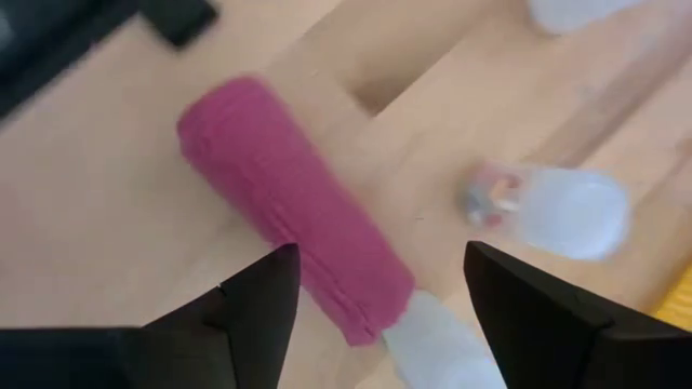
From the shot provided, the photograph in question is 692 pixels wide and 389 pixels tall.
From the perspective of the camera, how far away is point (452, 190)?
0.544ft

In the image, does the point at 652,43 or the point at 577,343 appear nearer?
the point at 577,343

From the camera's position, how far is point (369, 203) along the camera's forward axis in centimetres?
15.7

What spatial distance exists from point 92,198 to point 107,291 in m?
0.037

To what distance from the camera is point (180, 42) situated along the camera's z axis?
132mm

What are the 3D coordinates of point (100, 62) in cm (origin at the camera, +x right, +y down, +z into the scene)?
(-9.3, -5.0, 12.8)

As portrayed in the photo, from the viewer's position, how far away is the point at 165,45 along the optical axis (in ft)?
0.435

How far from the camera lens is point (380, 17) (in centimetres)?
15.1

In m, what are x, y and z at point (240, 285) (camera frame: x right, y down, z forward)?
(-0.023, 0.019, 0.074)

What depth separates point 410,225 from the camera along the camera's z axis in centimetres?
16.3

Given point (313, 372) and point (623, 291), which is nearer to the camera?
point (313, 372)

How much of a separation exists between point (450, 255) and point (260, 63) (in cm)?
12.2

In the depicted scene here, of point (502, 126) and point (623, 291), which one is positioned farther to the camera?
point (623, 291)

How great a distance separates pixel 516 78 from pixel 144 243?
0.182 meters

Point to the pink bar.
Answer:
[294, 205]

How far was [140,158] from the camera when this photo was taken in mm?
135

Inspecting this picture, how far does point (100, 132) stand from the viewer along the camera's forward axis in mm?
131
